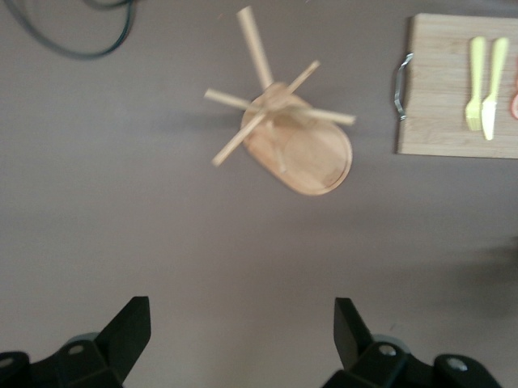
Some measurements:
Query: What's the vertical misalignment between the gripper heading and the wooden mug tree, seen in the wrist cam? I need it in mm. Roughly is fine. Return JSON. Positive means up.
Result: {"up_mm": 131}
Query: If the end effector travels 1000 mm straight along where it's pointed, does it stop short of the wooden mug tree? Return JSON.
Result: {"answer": false}
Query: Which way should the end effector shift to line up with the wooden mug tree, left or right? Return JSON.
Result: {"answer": "right"}
